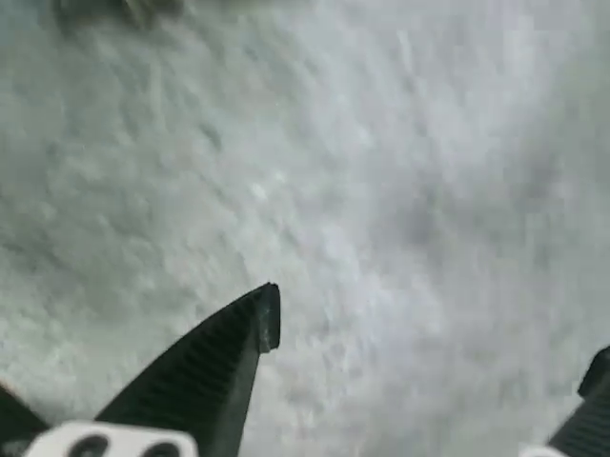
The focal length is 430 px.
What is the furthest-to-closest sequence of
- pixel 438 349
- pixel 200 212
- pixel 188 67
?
1. pixel 438 349
2. pixel 200 212
3. pixel 188 67

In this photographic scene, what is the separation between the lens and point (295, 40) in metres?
0.145

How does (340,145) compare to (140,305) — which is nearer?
(340,145)

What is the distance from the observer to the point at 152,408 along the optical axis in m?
0.082

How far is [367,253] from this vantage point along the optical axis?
0.604ft

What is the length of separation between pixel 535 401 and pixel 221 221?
18.4 cm

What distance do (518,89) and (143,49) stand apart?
5.09 inches

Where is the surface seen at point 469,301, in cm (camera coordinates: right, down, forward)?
(7.5, 3.4, 19.4)

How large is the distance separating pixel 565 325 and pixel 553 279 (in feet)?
0.092

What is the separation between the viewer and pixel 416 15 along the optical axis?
140mm

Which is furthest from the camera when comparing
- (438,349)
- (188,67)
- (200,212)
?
(438,349)

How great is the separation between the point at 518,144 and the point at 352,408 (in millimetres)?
156

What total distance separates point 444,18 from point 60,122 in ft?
0.462

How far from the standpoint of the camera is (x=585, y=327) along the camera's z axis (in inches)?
7.81

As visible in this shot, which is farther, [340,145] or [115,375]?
[115,375]

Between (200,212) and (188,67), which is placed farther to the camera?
(200,212)

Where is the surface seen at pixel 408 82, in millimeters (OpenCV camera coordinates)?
(37, -49, 150)

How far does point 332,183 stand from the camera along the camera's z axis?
16.9cm

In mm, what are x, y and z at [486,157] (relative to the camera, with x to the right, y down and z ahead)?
(69, -25, 161)

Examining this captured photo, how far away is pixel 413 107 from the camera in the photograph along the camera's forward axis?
6.05 inches

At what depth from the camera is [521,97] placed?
15.0 centimetres

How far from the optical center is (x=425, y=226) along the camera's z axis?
0.177m

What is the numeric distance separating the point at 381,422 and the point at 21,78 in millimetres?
230
